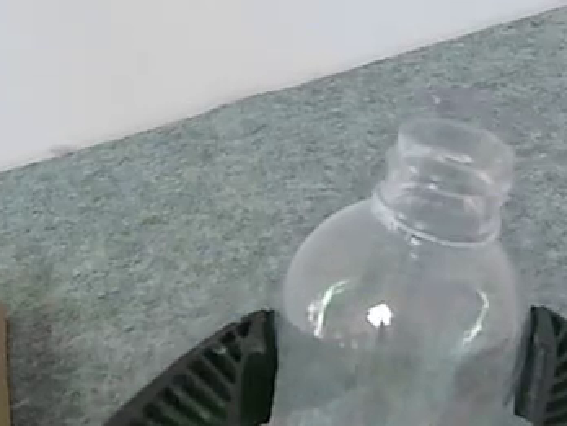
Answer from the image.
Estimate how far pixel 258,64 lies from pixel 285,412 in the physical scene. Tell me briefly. Straight line: 37.7cm.
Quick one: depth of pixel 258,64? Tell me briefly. The depth is 49.0cm.
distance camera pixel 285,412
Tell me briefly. Approximately 13.8cm.
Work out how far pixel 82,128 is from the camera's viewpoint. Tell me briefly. 48.6cm.
